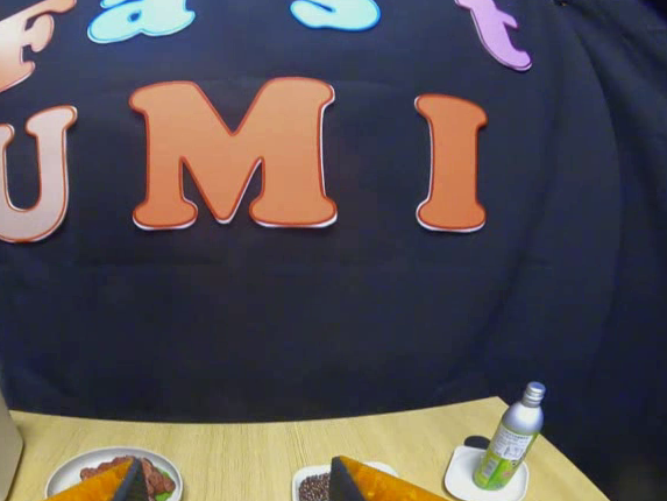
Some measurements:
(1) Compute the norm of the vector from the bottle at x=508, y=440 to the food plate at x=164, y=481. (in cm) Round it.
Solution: about 47 centimetres
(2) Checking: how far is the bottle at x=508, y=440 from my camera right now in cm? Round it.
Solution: about 40 centimetres
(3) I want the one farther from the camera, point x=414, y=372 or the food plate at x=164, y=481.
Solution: point x=414, y=372
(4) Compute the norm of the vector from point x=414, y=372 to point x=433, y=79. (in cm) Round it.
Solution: about 66 centimetres
